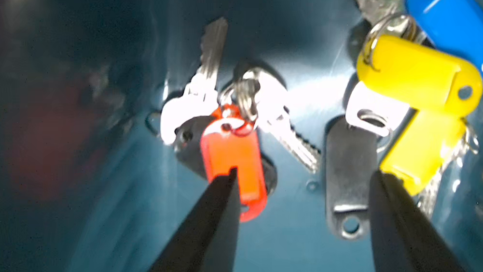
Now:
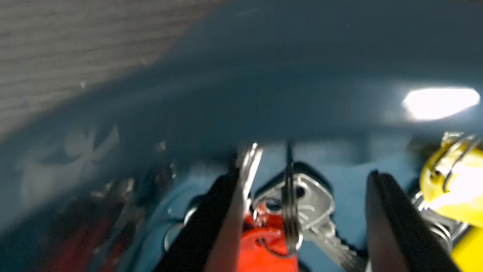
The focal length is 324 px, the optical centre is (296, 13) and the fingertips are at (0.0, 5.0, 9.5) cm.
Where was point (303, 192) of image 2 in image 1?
[258, 86]
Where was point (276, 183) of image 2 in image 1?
[237, 79]
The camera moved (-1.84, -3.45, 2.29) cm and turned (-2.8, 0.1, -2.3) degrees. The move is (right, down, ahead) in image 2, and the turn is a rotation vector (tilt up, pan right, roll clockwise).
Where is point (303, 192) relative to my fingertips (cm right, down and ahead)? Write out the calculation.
Match in image 1: (258, 86)
Lens distortion: small
Corrected for the turn = (258, 86) rotated by (2.8, -0.1, 2.3) degrees = (255, 68)
Disparity in y = 68 - 192 = -124 px
Pixels from centre = 68 - 13 = 55 px
Depth = (focal length * move down - pixels from centre * move ahead) / disparity = (324 * (-3.45) - 55 * 2.29) / (-124) = (-1117.8 - 125.95) / (-124) = -1243.75 / (-124) = 10.0 cm
Right of the camera: about 0.2 cm
Down from the camera: about 5.1 cm
Offset = (right, down, depth) - fingertips = (0.2, 5.1, 10.0) - (0.0, 5.0, 9.5) = (0.2, 0.1, 0.5) cm
Between the fingers? yes
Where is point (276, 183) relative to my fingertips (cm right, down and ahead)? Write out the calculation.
Match in image 1: (237, 79)
Lens distortion: small
Corrected for the turn = (237, 79) rotated by (2.8, -0.1, 2.3) degrees = (235, 60)
Disparity in y = 60 - 183 = -123 px
Pixels from centre = 60 - 13 = 47 px
Depth = (focal length * move down - pixels from centre * move ahead) / disparity = (324 * (-3.45) - 47 * 2.29) / (-123) = (-1117.8 - 107.63) / (-123) = -1225.43 / (-123) = 10.0 cm
Right of the camera: about -0.6 cm
Down from the camera: about 4.9 cm
Offset = (right, down, depth) - fingertips = (-0.6, 4.9, 10.0) - (0.0, 5.0, 9.5) = (-0.6, -0.1, 0.5) cm
Between the fingers? yes
